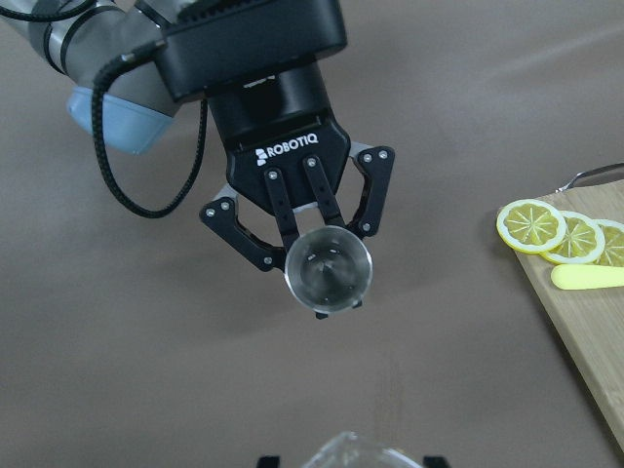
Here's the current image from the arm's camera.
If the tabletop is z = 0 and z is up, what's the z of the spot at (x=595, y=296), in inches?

~0.7 in

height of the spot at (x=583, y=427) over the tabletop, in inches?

~0.0 in

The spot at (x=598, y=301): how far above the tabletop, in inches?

~0.7 in

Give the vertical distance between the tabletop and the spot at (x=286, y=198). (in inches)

~7.0 in

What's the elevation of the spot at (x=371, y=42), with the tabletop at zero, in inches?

~0.0 in

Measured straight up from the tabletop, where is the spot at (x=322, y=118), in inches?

~7.9 in

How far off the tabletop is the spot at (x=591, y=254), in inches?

~1.1 in

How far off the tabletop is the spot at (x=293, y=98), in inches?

~8.7 in

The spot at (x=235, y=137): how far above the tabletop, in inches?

~8.1 in

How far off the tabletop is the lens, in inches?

~15.6 in

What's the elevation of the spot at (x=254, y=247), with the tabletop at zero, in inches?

~6.0 in

